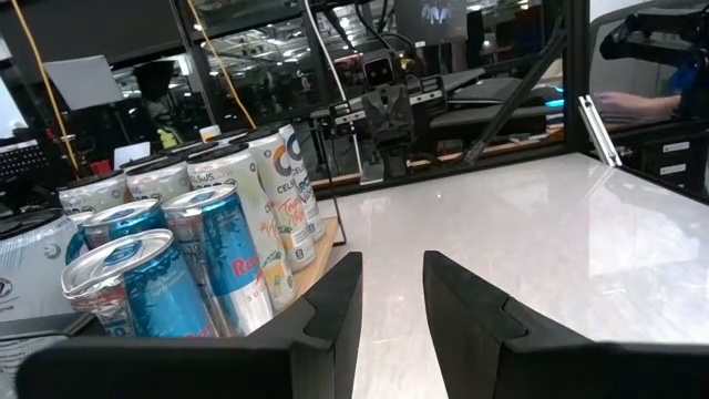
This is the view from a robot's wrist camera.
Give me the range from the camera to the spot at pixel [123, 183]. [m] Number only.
0.33
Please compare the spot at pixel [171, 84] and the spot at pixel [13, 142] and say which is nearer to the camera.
spot at pixel [13, 142]
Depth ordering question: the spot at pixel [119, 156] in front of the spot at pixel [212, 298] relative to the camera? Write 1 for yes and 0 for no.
0
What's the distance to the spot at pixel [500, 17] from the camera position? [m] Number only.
2.98
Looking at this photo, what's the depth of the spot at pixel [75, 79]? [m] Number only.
3.04
